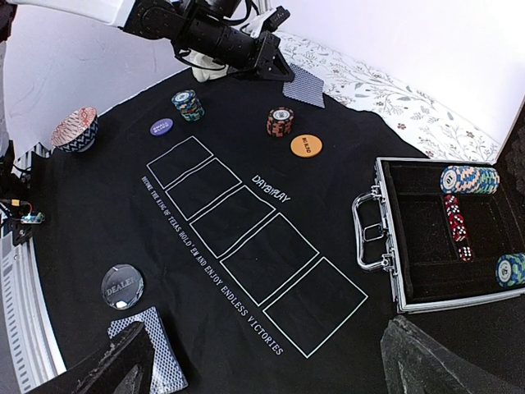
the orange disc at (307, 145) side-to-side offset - right: 0.067 metres
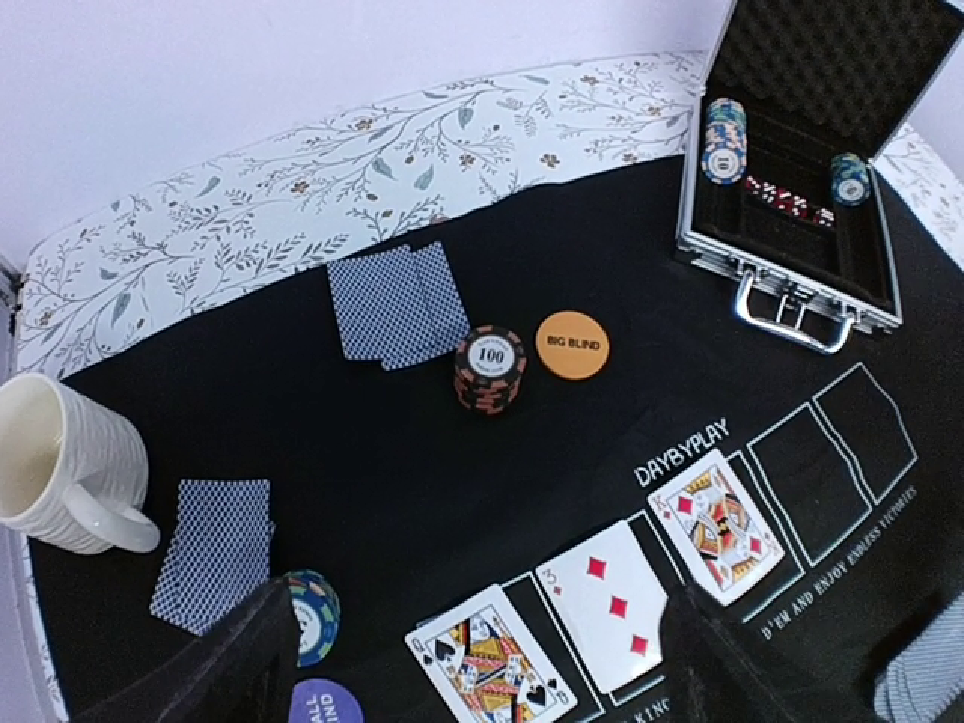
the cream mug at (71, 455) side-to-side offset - left: 0.217 metres
